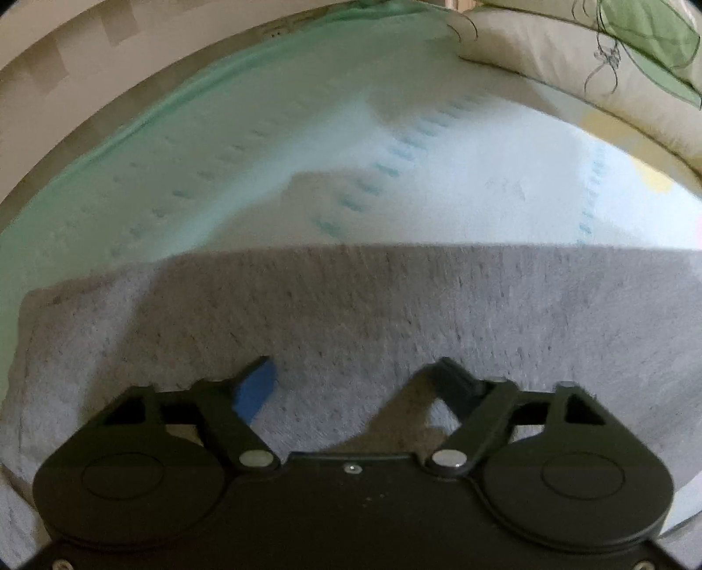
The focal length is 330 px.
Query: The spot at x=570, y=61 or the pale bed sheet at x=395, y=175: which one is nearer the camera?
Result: the pale bed sheet
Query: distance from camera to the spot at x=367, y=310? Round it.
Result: ~0.17 m
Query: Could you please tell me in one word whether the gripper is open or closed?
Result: Open
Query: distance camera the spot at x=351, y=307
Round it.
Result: ~0.17 m
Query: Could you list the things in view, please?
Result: In view are a black gripper, a gray fabric item, a pale patterned sheet, a cream padded item with green patches, and a light-colored structure along the edge.
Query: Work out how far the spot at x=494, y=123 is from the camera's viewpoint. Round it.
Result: ~0.27 m
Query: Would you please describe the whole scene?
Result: A black gripper is held over a gray piece of fabric that lies on a pale, pastel-colored sheet with blue marks. A cream padded item with green patches and dark line drawings sits at the upper right. A light-colored slatted or striped structure runs along the upper left.
